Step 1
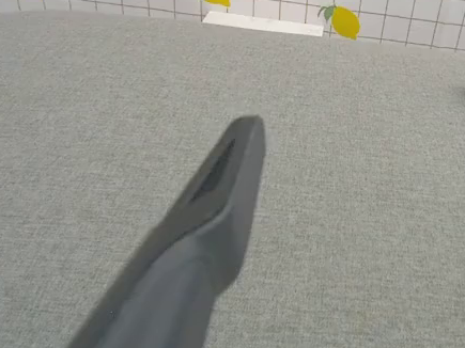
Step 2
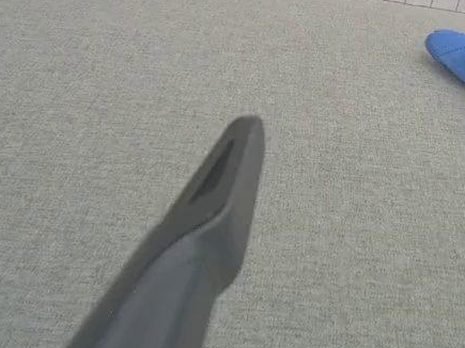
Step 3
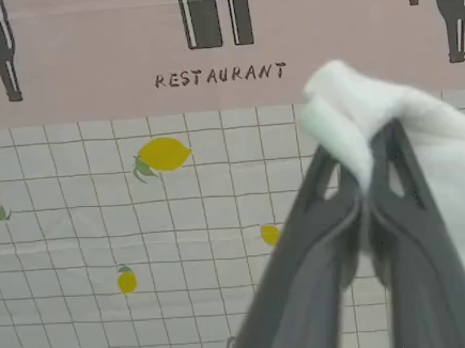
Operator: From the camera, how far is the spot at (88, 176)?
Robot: 73 centimetres
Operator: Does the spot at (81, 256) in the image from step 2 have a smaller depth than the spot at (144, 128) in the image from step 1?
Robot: yes
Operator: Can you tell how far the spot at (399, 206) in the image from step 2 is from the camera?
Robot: 23 centimetres
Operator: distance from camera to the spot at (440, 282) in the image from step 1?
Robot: 23 centimetres
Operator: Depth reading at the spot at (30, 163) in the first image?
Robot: 31 centimetres
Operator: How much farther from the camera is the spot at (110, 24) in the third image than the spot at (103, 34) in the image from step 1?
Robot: 20 centimetres
